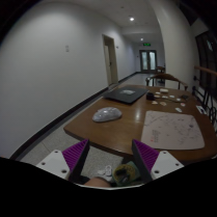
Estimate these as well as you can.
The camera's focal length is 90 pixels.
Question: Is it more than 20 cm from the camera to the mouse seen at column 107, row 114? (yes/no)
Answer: yes

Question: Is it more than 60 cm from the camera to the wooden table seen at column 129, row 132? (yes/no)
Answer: no

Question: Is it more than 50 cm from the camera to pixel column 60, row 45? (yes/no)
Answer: yes

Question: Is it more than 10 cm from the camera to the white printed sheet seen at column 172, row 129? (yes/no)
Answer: yes

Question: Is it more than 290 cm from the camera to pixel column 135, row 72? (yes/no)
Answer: yes

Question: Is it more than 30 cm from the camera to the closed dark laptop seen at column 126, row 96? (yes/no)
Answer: yes

